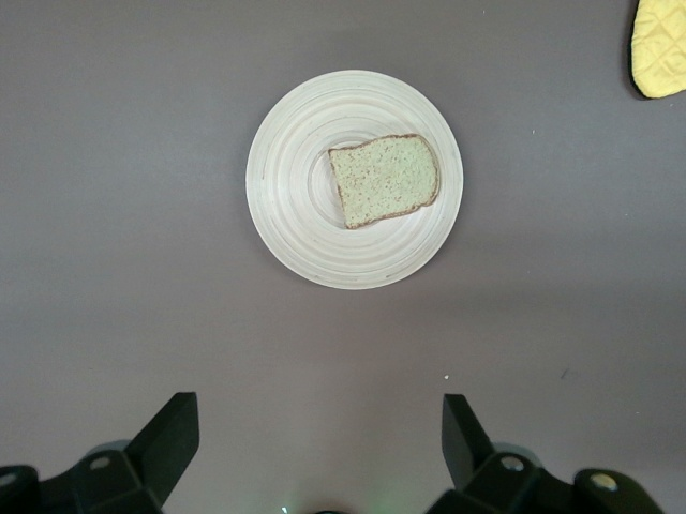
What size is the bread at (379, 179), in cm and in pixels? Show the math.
True span ≈ 14.2 cm
Opposite edges: (338, 190), (438, 166)
Apparent span = √((438 - 338)² + (190 - 166)²) = 103 px
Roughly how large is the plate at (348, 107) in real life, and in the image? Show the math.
True span ≈ 29.9 cm
Opposite edges: (354, 71), (354, 288)
Apparent span = 288 - 71 = 217 px
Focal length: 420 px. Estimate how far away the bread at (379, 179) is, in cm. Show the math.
Distance = focal length × true span / apparent span = 420 × 14.2 / 103 = 57.9 cm
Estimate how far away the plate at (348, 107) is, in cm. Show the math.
Distance = focal length × true span / apparent span = 420 × 29.9 / 217 = 57.9 cm
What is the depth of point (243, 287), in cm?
64.5
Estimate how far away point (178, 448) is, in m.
0.135
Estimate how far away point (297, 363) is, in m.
0.662
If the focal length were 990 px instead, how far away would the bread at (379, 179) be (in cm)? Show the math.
Distance = focal length × true span / apparent span = 990 × 14.2 / 103 = 136.5 cm
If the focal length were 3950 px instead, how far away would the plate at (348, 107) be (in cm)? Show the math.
Distance = focal length × true span / apparent span = 3950 × 29.9 / 217 = 544.3 cm
